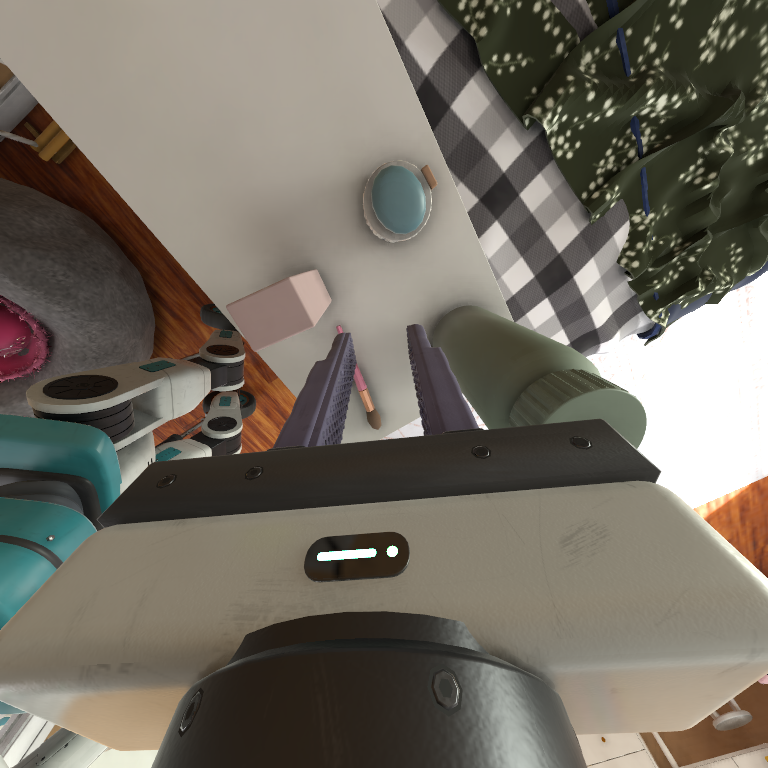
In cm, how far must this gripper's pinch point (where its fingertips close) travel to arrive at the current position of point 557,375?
11.6

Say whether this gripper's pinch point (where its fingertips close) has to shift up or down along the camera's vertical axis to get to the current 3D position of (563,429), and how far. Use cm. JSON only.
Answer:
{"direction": "down", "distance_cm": 4.0}

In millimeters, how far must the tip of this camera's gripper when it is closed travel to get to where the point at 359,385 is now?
181

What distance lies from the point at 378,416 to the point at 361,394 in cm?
4.3

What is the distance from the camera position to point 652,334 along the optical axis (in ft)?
2.131

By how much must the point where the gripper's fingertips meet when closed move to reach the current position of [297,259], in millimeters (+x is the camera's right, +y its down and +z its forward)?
(-96, -113, 121)

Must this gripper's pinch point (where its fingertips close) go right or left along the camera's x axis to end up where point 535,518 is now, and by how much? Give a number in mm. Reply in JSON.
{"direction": "right", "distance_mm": 31}

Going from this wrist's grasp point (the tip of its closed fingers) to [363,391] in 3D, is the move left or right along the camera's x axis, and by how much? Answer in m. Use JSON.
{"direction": "left", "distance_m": 0.025}

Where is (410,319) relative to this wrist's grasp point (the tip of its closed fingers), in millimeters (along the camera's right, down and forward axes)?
(36, -53, 157)

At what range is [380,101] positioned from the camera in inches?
10.87

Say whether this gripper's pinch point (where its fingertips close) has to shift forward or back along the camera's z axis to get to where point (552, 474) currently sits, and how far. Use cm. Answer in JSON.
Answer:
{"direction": "back", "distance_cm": 14.3}

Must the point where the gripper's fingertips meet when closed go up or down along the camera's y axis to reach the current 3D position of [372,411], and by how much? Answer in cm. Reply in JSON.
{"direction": "down", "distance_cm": 6.7}

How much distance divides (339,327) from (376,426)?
14.8 cm

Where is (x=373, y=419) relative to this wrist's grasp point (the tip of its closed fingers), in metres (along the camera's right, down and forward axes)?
(-0.012, 0.078, 0.197)

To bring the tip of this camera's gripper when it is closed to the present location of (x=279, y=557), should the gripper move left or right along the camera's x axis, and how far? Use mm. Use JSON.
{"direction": "left", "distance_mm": 17}

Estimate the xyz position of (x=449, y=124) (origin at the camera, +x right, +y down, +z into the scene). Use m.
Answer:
(0.107, -0.424, 0.471)

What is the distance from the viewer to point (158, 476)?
79mm

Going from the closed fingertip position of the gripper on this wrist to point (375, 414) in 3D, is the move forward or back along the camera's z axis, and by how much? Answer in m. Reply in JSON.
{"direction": "forward", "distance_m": 0.196}

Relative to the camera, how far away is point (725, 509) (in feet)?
6.393
